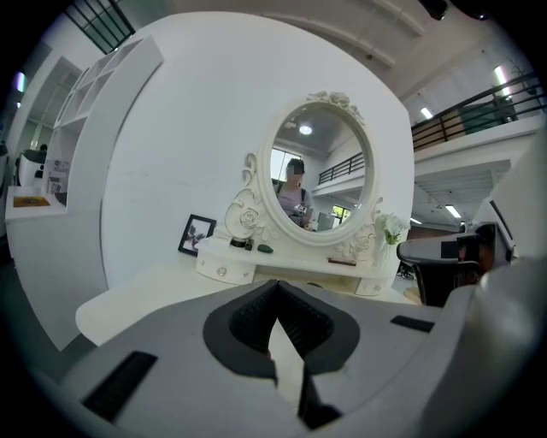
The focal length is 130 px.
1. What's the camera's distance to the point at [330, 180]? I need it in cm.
51.2
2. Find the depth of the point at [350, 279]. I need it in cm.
44.3
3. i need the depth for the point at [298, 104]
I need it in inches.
16.7
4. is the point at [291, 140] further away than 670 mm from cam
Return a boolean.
false
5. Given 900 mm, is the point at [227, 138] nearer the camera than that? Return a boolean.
true
